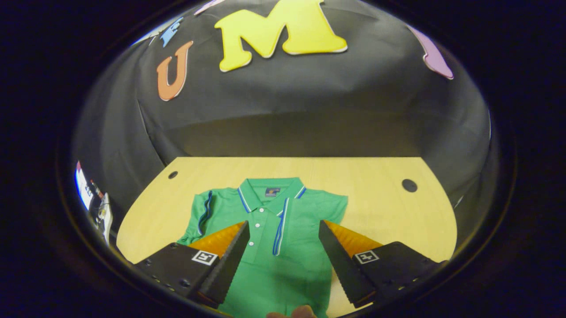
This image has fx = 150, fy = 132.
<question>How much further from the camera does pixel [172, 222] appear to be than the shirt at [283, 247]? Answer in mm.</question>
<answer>57 millimeters.</answer>
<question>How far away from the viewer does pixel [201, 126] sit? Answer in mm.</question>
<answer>437 millimeters.</answer>
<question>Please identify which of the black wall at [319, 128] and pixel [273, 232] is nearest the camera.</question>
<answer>Pixel [273, 232].</answer>
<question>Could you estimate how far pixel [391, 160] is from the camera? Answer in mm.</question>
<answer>375 millimeters.</answer>
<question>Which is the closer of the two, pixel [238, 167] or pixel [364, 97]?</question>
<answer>Pixel [364, 97].</answer>
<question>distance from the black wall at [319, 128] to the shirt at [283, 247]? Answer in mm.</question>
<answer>326 millimeters.</answer>
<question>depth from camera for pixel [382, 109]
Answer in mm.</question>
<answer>267 millimeters.</answer>
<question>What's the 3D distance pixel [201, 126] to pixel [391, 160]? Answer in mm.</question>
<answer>677 millimeters.</answer>
